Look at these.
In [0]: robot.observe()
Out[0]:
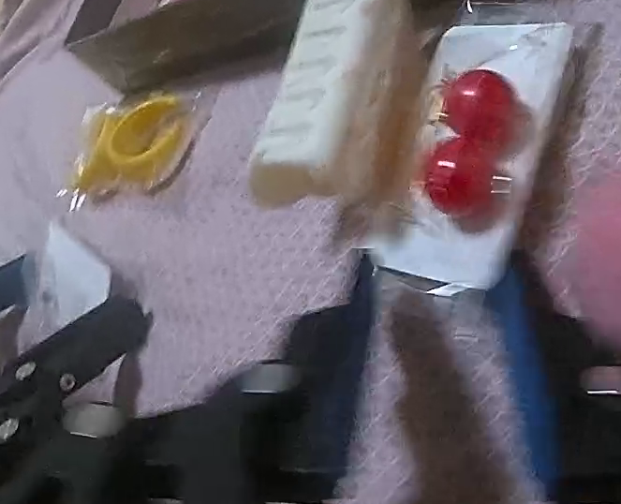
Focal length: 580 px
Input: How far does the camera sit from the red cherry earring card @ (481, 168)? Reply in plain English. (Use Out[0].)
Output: The camera is separated from the red cherry earring card @ (481, 168) by 11.5 cm.
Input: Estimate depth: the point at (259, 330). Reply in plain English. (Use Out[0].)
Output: The estimated depth of the point at (259, 330) from the camera is 16.2 cm.
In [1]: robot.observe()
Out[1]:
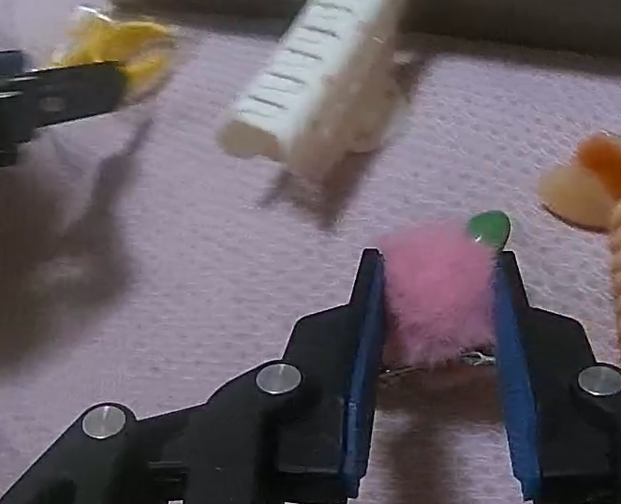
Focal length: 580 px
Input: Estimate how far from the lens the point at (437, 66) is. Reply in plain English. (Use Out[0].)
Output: The z-distance from the camera to the point at (437, 66) is 14.8 cm.
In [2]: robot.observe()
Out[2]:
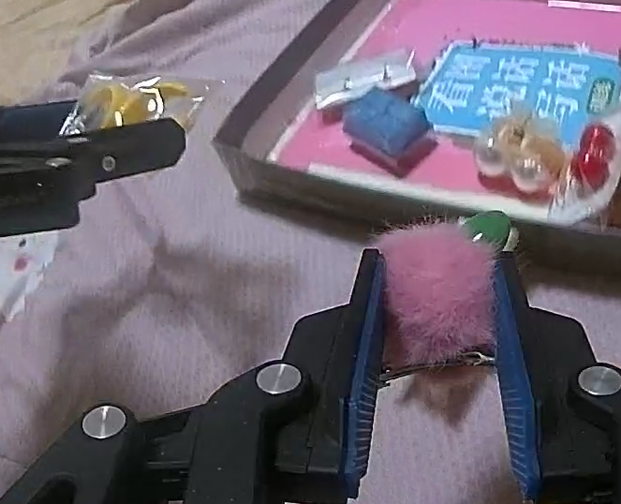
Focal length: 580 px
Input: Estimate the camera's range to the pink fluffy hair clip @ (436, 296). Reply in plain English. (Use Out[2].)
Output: From where the picture was taken, the pink fluffy hair clip @ (436, 296) is about 11.8 cm away.
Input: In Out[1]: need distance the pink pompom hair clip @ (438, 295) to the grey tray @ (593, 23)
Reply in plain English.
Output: The grey tray @ (593, 23) lies at a distance from the pink pompom hair clip @ (438, 295) of about 10.9 cm.
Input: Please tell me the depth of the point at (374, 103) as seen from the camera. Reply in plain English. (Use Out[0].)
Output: Judging by eye, the point at (374, 103) is 13.2 cm from the camera.
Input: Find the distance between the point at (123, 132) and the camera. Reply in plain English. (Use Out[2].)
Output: The distance between the camera and the point at (123, 132) comes out to 19.7 cm.
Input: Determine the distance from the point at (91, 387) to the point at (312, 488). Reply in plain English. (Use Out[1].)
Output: The point at (312, 488) lies at a distance from the point at (91, 387) of about 12.5 cm.
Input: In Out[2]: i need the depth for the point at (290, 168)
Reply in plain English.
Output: The point at (290, 168) has a depth from the camera of 28.5 cm.
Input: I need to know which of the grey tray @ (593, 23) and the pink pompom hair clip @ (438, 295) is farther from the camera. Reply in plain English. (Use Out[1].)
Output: Comparing how far the grey tray @ (593, 23) and the pink pompom hair clip @ (438, 295) are from the camera, the farther is the grey tray.
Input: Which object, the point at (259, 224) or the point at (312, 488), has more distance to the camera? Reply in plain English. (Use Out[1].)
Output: In terms of distance to the camera, between the point at (259, 224) and the point at (312, 488) the larger belongs to the point at (259, 224).
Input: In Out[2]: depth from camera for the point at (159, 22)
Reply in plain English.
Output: The scene depth at the point at (159, 22) is 47.7 cm.
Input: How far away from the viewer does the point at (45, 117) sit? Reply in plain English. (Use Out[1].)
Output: Looking through the camera, the point at (45, 117) is about 17.3 cm away.
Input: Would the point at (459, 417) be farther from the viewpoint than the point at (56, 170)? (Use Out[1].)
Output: no
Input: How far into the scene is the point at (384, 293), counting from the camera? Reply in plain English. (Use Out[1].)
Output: The distance from the camera to the point at (384, 293) is 11.7 cm.
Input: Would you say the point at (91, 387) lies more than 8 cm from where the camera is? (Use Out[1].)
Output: yes
